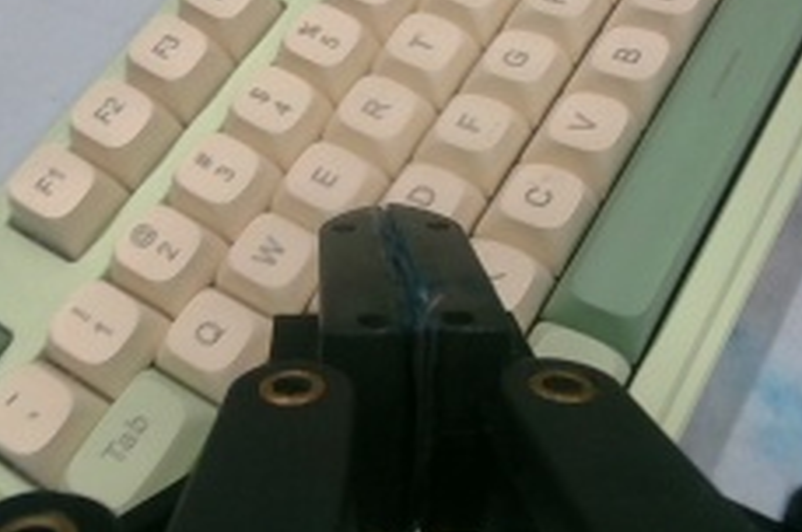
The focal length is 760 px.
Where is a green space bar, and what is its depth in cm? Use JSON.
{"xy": [614, 295], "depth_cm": 12.9}
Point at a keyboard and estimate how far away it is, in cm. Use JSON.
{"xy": [548, 68], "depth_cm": 15.1}
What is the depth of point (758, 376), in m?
0.147
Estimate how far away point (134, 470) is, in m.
0.126
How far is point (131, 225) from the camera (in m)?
0.144
